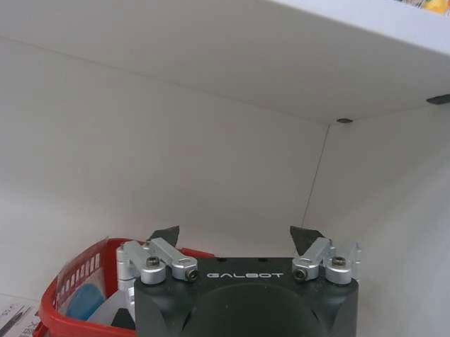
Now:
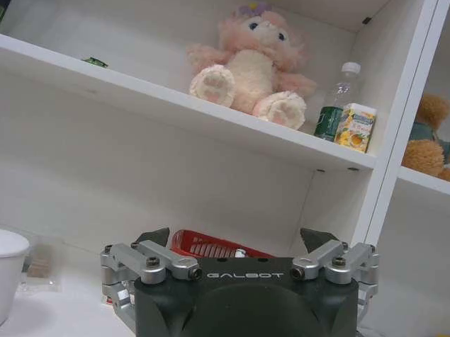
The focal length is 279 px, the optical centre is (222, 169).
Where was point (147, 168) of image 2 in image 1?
[39, 136]
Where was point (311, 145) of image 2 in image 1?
[361, 20]
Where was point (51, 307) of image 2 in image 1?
out of view
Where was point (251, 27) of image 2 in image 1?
out of view
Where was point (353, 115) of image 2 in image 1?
out of view
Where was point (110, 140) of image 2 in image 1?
out of view
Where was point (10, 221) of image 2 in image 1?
out of view
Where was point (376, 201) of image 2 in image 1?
out of view
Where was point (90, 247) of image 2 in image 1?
out of view
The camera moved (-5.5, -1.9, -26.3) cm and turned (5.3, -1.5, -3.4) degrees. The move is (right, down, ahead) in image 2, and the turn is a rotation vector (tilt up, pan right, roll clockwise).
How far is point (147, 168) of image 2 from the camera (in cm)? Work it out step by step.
Same point in image 1: (39, 136)
Lens distortion: small
Without the rotation = (39, 136) rotated by (-5.3, 1.5, 3.4) degrees = (52, 152)
Shift in x = 52 − 147 = -95 px
Pixels from centre = 52 − 222 = -170 px
Depth = (focal length × move right − pixels from centre × move ahead) ÷ shift = (279 × (-5.5) − (-170) × (-26.3)) ÷ (-95) = (-1534.5 − 4471) ÷ (-95) = -6005.5 ÷ (-95) = 63.2 cm
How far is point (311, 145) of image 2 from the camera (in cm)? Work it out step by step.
Same point in image 1: (361, 20)
Lens distortion: small
Without the rotation = (361, 20) rotated by (-5.3, 1.5, 3.4) degrees = (372, 58)
Shift in y = 58 − 145 = -87 px
Pixels from centre = 58 − 169 = -111 px
Depth = (focal length × move down − pixels from centre × move ahead) ÷ shift = (279 × (-1.9) − (-111) × (-26.3)) ÷ (-87) = (-530.1 − 2919.3) ÷ (-87) = -3449.4 ÷ (-87) = 39.6 cm
